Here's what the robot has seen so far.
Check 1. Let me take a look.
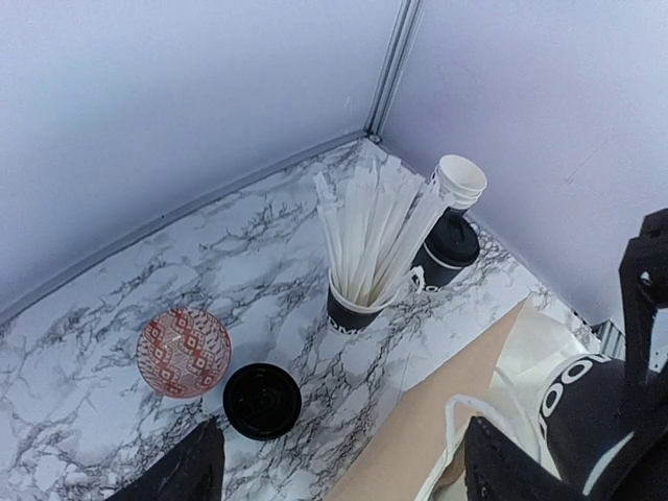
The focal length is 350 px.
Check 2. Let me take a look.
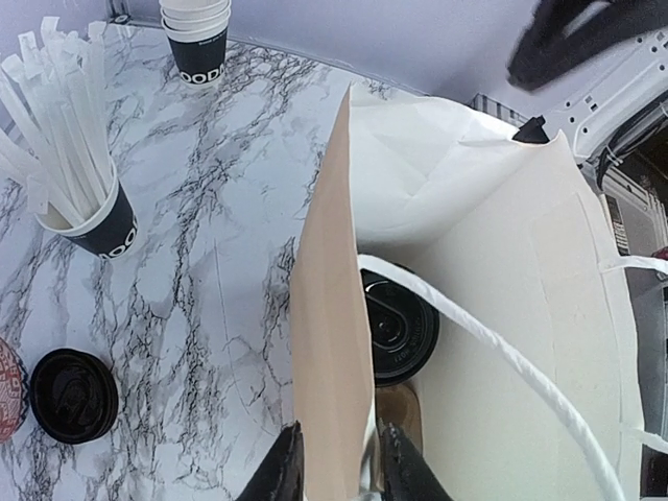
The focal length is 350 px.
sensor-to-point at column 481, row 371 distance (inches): 8.8
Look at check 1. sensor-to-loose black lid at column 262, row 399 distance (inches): 15.2
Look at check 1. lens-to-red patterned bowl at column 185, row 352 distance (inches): 16.5
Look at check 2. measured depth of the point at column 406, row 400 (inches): 12.0
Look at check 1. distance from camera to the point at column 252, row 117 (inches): 22.4
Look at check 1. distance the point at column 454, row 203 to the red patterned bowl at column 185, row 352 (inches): 18.2
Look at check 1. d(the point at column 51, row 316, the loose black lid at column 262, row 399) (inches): 13.9
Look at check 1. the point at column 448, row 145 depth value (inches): 28.9
